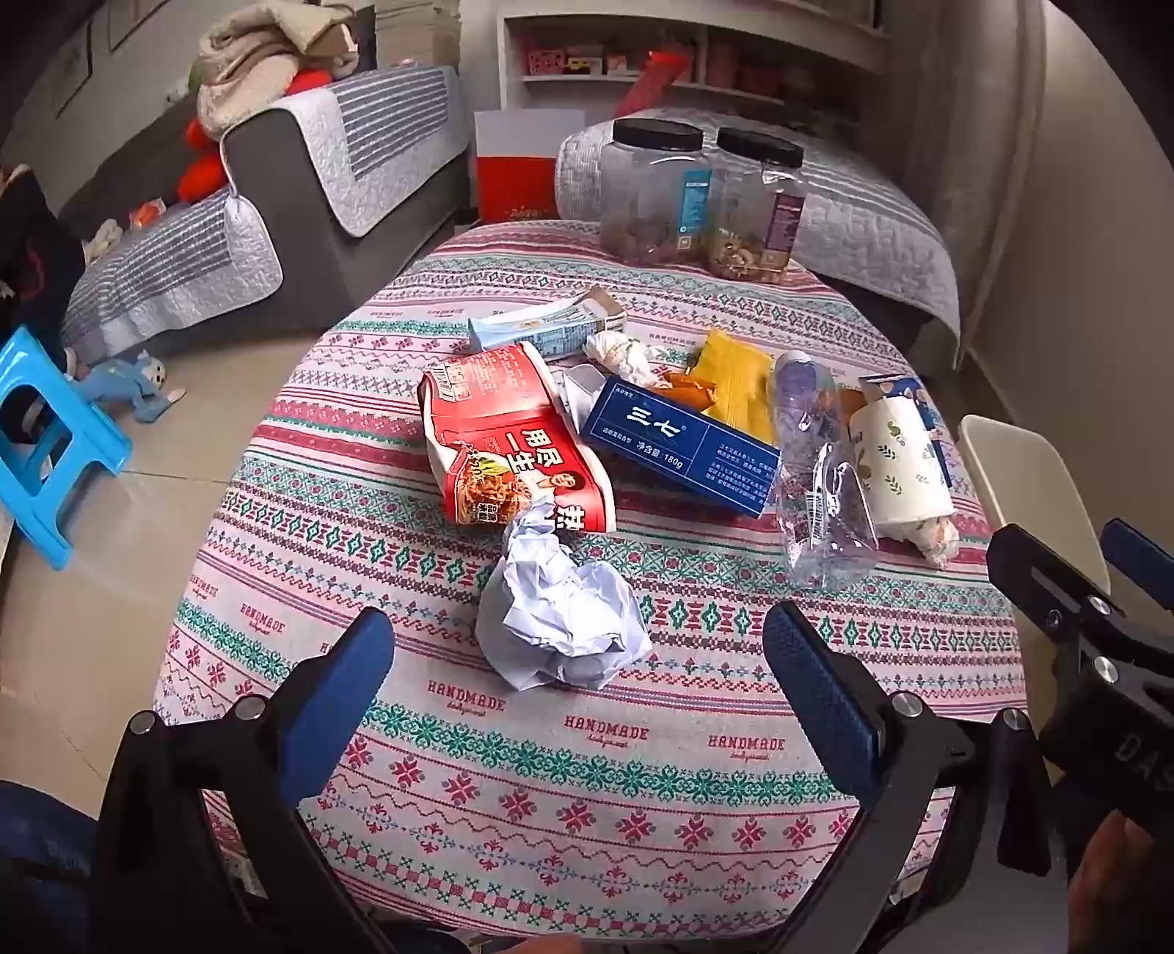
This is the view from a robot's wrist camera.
**Question:** For the log: distance between the paper cup located at x=894, y=455 and the dark blue box located at x=719, y=461?
**Answer:** 0.120 m

**Question:** Is the dark blue box small enough across to fit a 0.08 m opening? (Y/N)
**Answer:** Y

**Question:** In the real world, how long is the dark blue box?
**Answer:** 0.108 m

**Question:** Please tell me the depth of the paper cup as seen from the camera.
**Answer:** 0.228 m

